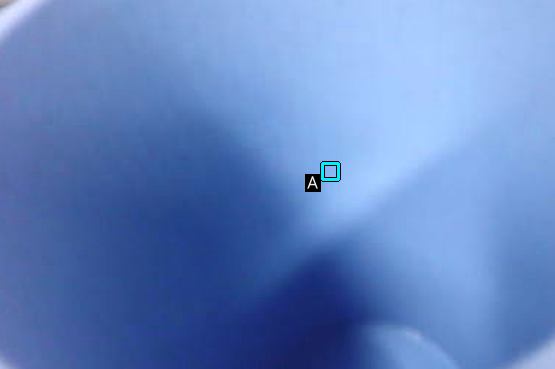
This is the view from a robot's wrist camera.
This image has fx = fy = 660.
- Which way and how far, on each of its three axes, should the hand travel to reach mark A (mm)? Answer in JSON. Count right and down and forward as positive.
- {"right_mm": -8, "down_mm": -37, "forward_mm": 7}
